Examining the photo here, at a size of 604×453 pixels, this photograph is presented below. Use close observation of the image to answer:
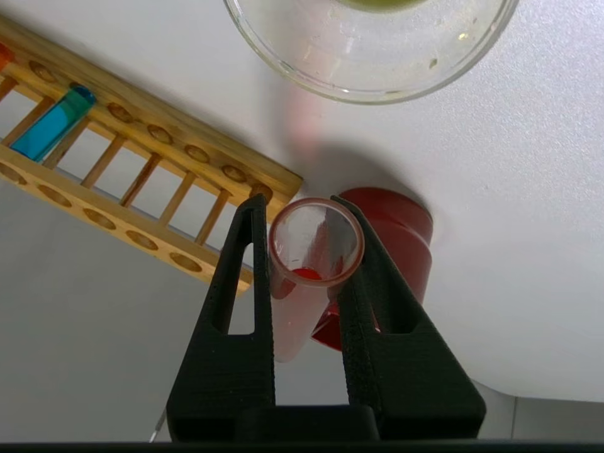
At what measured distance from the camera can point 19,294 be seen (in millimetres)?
368

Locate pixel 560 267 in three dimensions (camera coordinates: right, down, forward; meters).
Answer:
(0.161, 0.025, 0.268)

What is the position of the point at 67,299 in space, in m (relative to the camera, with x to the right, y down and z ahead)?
(-0.233, 0.073, 0.383)

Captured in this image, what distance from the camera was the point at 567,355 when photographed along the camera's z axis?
1.231 ft

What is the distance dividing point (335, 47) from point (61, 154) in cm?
20.5

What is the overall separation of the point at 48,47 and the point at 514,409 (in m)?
0.64

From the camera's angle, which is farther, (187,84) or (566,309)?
(566,309)

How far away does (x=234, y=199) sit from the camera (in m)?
0.31

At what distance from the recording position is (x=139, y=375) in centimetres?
38.9

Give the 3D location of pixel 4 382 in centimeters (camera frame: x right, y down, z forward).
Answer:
(-26.9, 14.1, 34.2)

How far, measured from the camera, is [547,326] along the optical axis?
0.34 m

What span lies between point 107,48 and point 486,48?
210mm

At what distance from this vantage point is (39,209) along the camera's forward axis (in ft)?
1.30

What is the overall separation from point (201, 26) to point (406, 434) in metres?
0.20

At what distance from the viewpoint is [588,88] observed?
0.16 meters

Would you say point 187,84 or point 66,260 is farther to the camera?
point 66,260

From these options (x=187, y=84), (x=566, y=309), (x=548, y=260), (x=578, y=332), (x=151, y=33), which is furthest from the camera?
(x=578, y=332)

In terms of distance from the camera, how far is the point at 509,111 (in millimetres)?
183

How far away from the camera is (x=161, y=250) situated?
0.24 meters

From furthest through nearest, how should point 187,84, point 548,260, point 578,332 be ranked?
1. point 578,332
2. point 548,260
3. point 187,84

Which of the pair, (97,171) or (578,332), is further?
(578,332)

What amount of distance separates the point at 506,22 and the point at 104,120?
255 mm

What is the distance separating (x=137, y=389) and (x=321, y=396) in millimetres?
197
